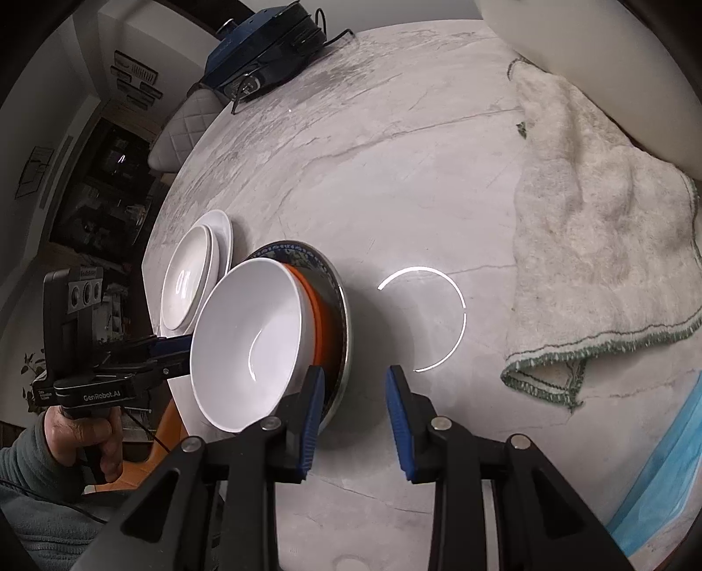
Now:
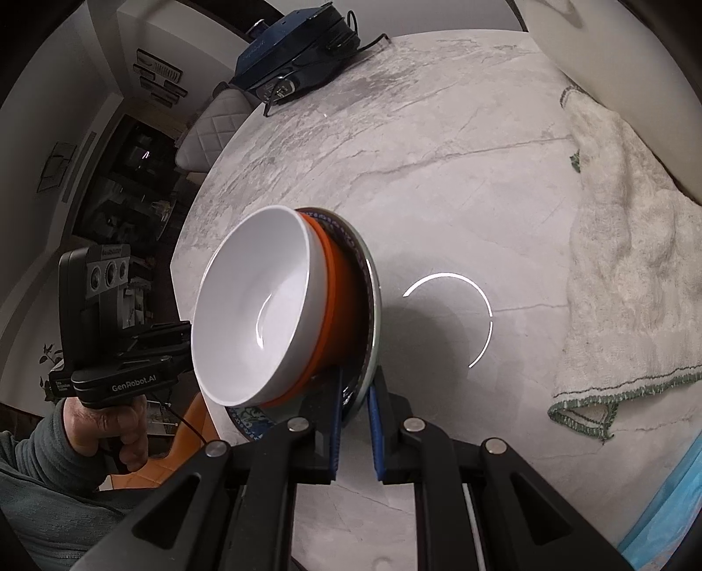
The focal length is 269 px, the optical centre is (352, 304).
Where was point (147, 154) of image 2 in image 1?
[123, 158]
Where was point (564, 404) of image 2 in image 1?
[516, 365]
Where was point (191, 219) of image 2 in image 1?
[161, 218]
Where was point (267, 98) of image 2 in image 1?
[234, 96]
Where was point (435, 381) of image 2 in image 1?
[379, 350]
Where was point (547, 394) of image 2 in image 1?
[500, 358]
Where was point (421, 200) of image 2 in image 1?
[366, 177]
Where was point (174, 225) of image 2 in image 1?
[147, 227]
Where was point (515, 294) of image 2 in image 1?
[458, 257]
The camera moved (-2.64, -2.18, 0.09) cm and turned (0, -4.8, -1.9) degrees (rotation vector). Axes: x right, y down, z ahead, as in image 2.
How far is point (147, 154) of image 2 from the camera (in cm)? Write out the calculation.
Match in image 1: (123, 158)
Lens distortion: too large to triangulate
Depth ≈ 322.2 cm
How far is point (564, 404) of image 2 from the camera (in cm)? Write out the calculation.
Match in image 1: (516, 365)
Lens distortion: too large to triangulate
Depth ≈ 10.6 cm
